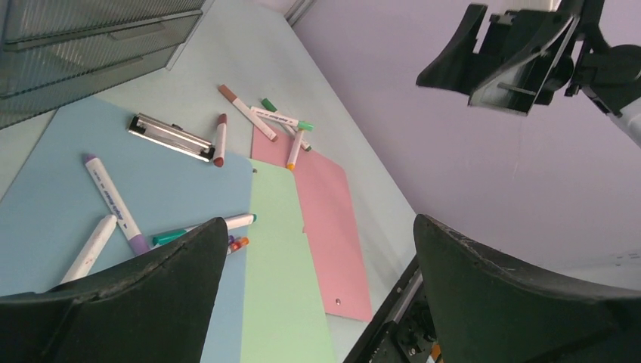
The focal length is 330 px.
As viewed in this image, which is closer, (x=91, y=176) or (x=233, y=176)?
(x=91, y=176)

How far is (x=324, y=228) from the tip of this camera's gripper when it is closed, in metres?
0.367

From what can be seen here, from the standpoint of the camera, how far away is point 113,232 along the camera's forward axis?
29.3 centimetres

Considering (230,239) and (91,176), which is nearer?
(91,176)

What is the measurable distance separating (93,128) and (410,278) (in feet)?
1.791

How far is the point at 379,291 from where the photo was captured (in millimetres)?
537

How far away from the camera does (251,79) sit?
0.601 meters

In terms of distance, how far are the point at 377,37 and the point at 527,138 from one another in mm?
423

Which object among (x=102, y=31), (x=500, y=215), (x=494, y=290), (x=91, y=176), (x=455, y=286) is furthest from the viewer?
(x=500, y=215)

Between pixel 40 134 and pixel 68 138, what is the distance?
2.0 centimetres

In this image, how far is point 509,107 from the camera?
0.341m

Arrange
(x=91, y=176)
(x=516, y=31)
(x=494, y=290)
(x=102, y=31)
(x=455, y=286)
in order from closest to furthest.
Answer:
1. (x=494, y=290)
2. (x=455, y=286)
3. (x=102, y=31)
4. (x=91, y=176)
5. (x=516, y=31)

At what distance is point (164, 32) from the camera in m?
0.359

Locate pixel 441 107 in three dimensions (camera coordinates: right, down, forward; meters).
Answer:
(0.283, -0.180, 0.772)

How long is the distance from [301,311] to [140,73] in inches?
14.02

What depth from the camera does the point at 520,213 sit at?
28.90 inches

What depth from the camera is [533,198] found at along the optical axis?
715mm

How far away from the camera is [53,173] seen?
0.942ft

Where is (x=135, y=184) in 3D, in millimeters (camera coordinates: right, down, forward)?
(-192, 2, 332)

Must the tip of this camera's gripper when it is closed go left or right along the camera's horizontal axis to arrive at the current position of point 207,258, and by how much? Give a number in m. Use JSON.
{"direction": "left", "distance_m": 0.042}

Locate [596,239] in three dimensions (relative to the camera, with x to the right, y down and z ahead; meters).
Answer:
(0.574, 0.118, 0.672)

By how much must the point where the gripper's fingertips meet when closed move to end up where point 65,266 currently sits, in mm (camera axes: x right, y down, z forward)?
(-205, 50, 109)

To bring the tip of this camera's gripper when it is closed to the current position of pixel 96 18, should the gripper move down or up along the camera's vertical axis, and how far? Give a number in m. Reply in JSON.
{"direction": "up", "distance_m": 0.148}

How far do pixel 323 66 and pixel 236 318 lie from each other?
2.429 ft

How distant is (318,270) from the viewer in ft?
1.478

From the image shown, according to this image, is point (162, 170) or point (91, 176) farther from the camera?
point (162, 170)

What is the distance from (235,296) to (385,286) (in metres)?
0.300
